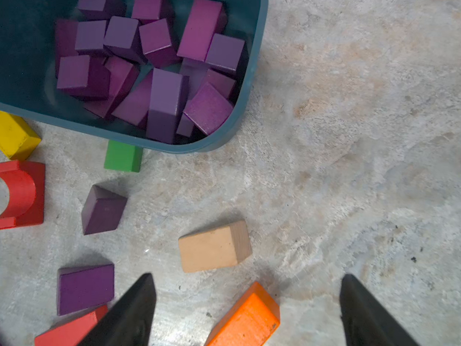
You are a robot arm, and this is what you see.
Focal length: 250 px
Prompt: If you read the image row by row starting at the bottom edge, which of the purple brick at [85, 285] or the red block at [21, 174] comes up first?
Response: the purple brick

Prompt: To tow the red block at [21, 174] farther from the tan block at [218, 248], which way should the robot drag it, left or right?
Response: left

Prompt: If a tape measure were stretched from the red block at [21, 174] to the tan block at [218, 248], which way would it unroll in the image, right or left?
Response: right

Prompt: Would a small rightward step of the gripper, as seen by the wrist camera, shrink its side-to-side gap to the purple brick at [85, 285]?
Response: no

